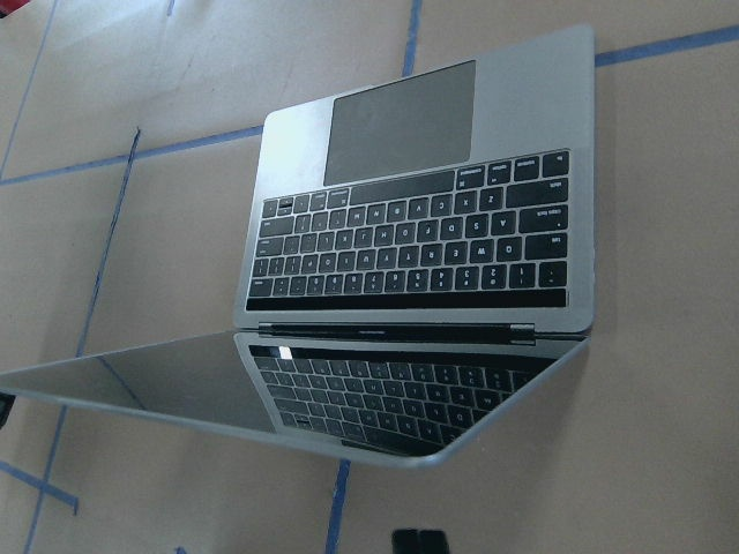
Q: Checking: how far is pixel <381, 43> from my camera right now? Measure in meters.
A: The camera is 0.482m from pixel <381, 43>.
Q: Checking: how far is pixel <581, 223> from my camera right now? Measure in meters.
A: The camera is 0.332m from pixel <581, 223>.
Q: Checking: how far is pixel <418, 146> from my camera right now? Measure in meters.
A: The camera is 0.420m from pixel <418, 146>.
